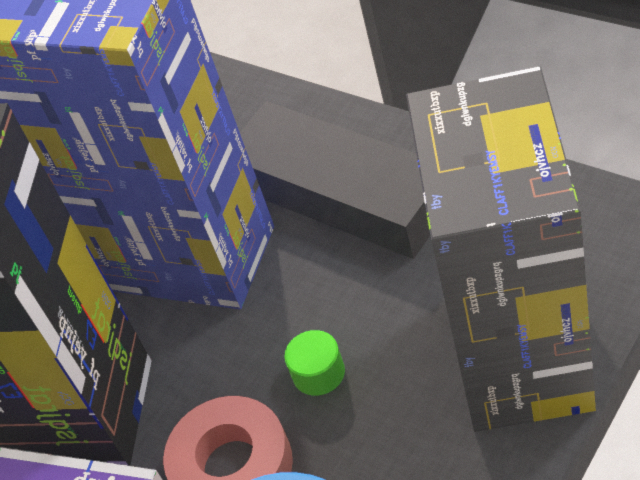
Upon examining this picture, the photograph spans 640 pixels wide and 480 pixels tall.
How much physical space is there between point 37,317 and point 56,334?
23 mm

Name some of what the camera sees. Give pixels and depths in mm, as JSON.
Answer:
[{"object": "box", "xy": [506, 246], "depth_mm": 567}]

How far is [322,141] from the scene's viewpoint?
79.9 cm

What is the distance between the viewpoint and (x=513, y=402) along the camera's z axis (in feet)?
2.188

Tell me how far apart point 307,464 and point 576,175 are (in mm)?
243

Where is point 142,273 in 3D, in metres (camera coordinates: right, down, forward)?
(-0.106, 0.020, 0.770)

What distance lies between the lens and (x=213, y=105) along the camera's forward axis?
701 mm

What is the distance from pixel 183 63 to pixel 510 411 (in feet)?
0.811

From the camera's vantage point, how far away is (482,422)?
0.680 meters

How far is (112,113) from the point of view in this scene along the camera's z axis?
2.133 feet

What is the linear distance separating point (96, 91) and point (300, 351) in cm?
18.5

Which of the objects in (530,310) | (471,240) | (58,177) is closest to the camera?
(471,240)

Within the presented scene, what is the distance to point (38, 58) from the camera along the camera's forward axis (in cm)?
63.2

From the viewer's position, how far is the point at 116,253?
2.494 feet

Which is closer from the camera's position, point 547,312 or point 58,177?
point 547,312

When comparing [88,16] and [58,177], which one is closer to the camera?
[88,16]

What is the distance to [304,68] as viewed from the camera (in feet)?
6.118

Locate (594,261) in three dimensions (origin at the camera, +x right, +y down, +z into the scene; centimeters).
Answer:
(15.7, 1.2, 74.0)
